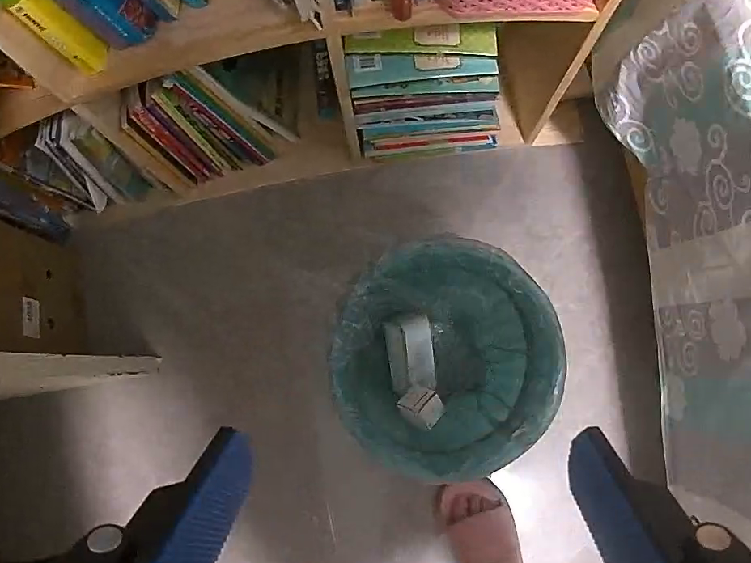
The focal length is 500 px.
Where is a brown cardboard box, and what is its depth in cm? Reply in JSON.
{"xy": [32, 288], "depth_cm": 58.3}
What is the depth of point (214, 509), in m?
0.092
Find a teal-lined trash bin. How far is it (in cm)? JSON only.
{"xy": [449, 361], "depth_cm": 69.0}
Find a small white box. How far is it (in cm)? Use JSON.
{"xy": [422, 407], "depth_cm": 65.0}
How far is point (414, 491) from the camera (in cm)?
75.3
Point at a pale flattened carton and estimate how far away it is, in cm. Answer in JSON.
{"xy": [410, 350], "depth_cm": 64.7}
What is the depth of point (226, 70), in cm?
57.4
